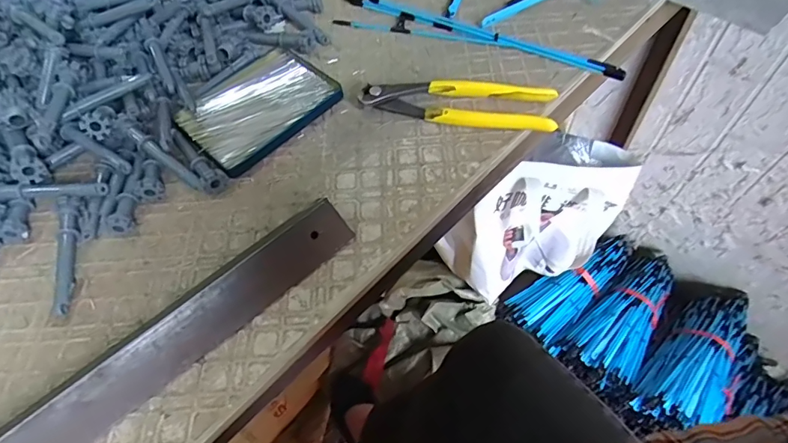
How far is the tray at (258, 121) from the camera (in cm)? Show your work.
Opposite edges: (199, 151), (314, 66)
Actual span parallel to the image plane ≈ 12.9 cm
Span in pixels = √((314 − 199)² + (151 − 66)²) = 143 px
Focal length ≈ 470 px
Distance from the camera = focal length × actual span ÷ span in pixels = 470 × 12.9 ÷ 143 = 42.4 cm
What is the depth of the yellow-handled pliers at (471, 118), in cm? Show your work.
Opposite edges: (361, 89), (550, 101)
Actual span parallel to the image plane ≈ 16.4 cm
Span in pixels = √((550 − 361)² + (101 − 89)²) = 189 px
Distance from the camera = focal length × actual span ÷ span in pixels = 470 × 16.4 ÷ 189 = 40.8 cm
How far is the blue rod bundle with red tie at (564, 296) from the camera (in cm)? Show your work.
Opposite edges: (500, 317), (623, 235)
Actual span parallel to the image plane ≈ 29.5 cm
Span in pixels = √((623 − 500)² + (317 − 235)²) = 148 px
Distance from the camera = focal length × actual span ÷ span in pixels = 470 × 29.5 ÷ 148 = 93.7 cm
